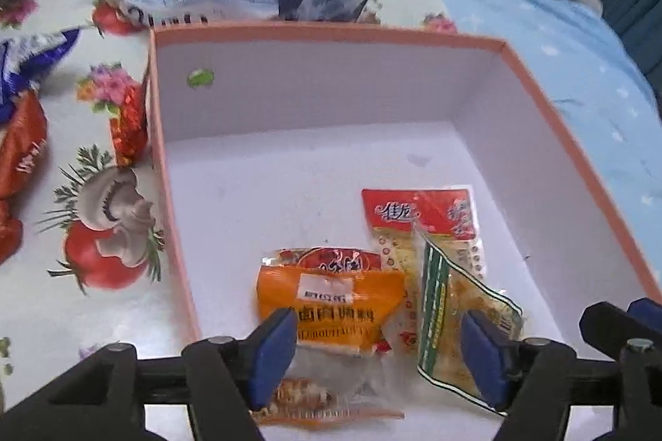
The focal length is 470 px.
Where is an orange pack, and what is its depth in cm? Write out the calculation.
Location: (344, 310)
Edge pixels: (258, 305), (391, 313)
Span in pixels = √((391 − 258)² + (313 − 305)²) = 133 px
Actual span ≈ 8.7 cm
Distance = focal length × actual span / span in pixels = 470 × 8.7 / 133 = 30.7 cm
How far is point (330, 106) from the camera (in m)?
0.395
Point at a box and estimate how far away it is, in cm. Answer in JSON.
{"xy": [275, 122], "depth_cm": 38.4}
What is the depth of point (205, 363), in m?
0.087
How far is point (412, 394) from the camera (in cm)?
32.0
